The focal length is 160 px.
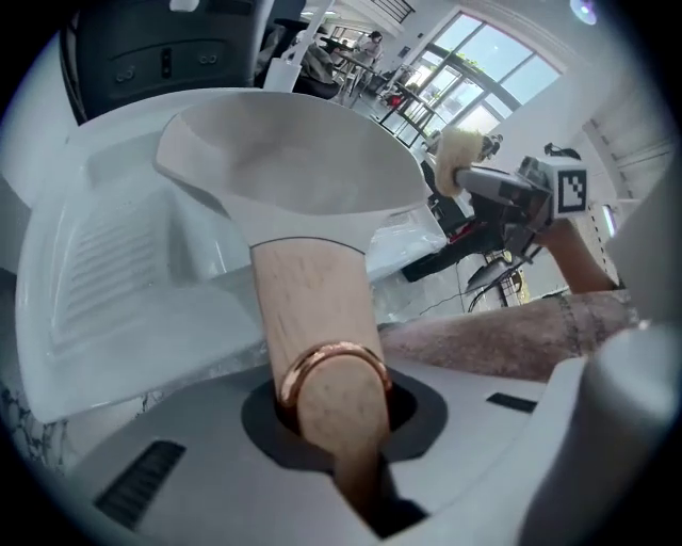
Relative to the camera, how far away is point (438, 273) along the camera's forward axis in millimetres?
1815

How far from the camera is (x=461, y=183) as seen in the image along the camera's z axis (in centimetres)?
16.1

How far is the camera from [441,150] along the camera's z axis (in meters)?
0.156

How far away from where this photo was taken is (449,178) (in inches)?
6.61

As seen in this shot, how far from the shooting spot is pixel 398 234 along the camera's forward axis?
26.0 cm

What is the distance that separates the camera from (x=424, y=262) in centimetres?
131.6

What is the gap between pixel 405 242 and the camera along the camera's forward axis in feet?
0.854

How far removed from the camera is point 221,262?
0.770 ft
